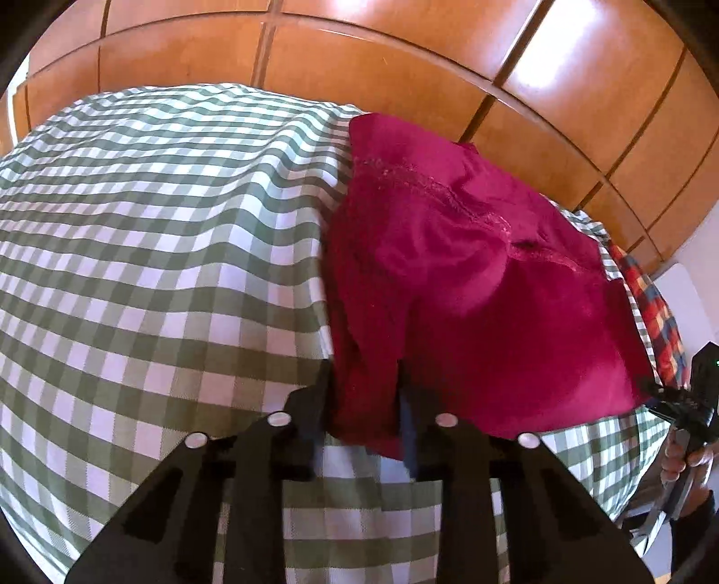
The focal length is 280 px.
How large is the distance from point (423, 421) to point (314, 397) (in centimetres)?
3.8

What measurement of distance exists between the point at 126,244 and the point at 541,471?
0.231m

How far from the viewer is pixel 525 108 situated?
36.0 cm

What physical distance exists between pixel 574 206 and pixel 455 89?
44.9 centimetres

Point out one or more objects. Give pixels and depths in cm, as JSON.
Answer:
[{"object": "crumpled magenta-red fabric garment", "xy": [454, 287], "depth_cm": 14.8}, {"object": "green-and-white checked sheet", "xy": [148, 251], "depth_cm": 13.6}]

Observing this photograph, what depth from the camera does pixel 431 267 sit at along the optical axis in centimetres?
15.2

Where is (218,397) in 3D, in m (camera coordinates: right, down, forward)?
(-0.059, 0.040, 0.103)

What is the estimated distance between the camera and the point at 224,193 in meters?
0.177

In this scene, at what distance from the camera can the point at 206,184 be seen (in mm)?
181

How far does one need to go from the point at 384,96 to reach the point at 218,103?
27.4 centimetres

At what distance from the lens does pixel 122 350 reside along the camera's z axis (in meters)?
0.100

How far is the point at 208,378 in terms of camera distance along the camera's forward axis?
0.105 metres

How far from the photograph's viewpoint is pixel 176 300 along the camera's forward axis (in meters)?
0.122

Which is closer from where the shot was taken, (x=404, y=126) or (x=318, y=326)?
(x=318, y=326)

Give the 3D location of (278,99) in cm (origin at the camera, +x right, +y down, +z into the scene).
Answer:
(-10.8, -27.7, 29.6)

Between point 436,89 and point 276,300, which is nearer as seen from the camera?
point 276,300

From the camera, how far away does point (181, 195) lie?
0.169 m
